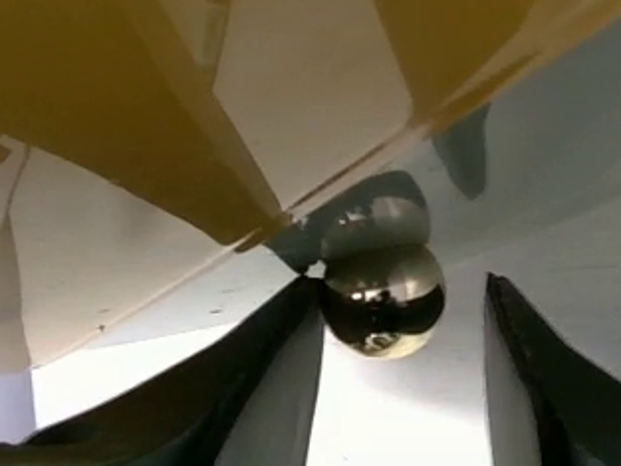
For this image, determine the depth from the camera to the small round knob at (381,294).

The depth is 5.2 inches.

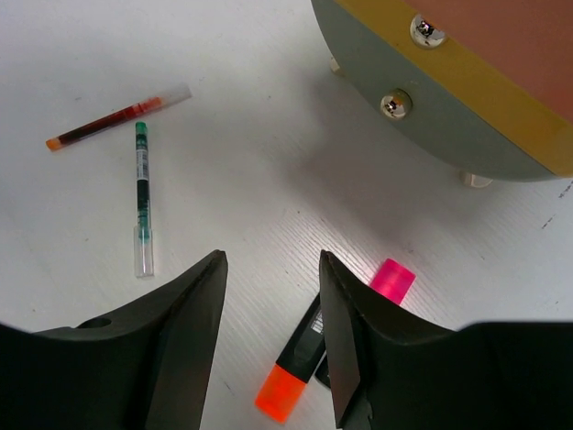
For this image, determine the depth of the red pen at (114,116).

The depth is 13.2 inches.

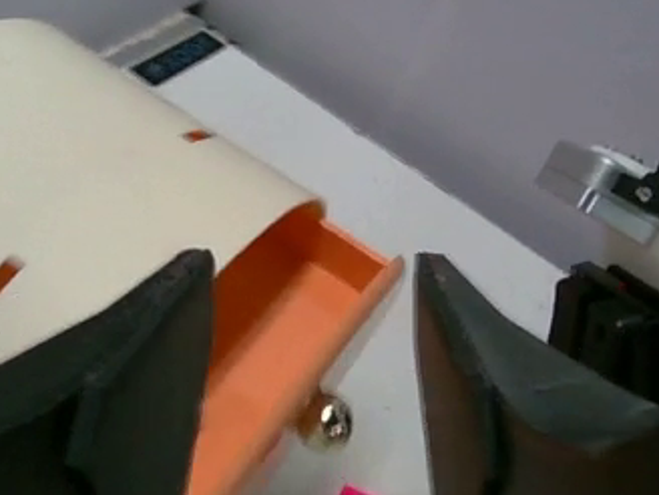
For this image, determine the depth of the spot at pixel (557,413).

The depth is 2.9 inches.

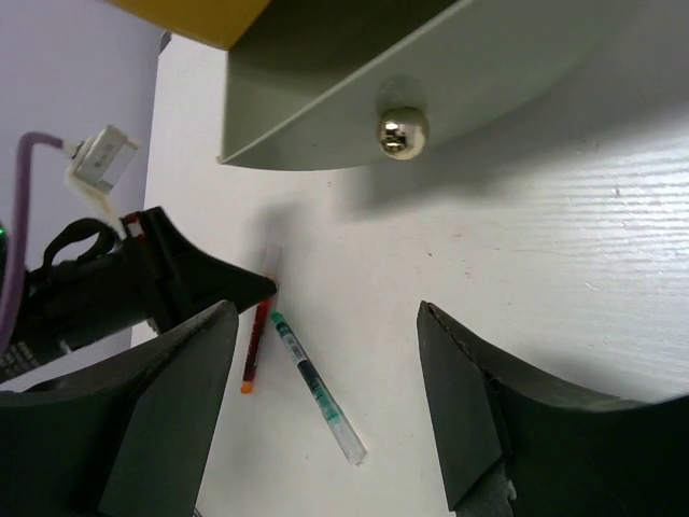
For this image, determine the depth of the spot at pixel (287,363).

The depth is 13.6 inches.

